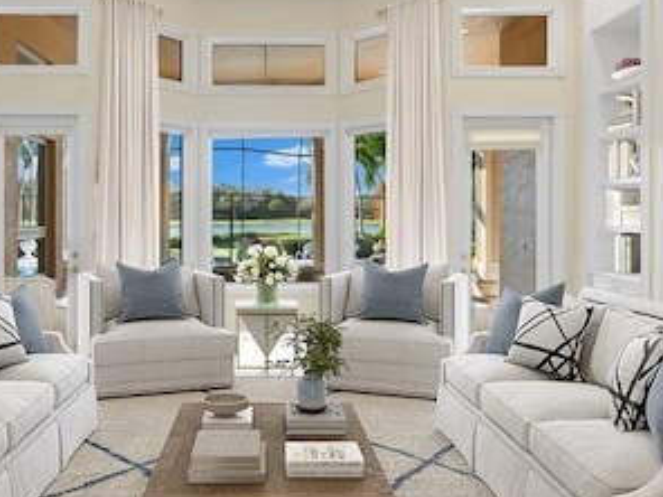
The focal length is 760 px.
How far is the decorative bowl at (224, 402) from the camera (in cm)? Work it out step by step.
Edge pixels: (204, 404), (250, 404)
True size: about 19.1 cm
Size in the image = 250 - 204 = 46 px
Depth = focal length * true size / size in the image = 760 * 19.1 / 46 = 315.6 cm
